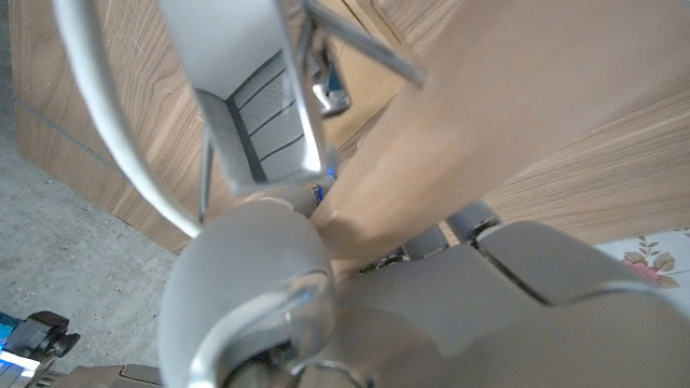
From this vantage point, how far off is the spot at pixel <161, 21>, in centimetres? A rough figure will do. 28
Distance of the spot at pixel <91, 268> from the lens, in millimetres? 629
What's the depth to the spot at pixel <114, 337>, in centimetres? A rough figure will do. 60
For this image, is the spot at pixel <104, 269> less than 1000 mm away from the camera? yes
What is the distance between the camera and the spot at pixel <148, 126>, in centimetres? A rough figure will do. 39
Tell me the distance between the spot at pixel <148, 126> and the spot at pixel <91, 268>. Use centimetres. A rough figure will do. 50
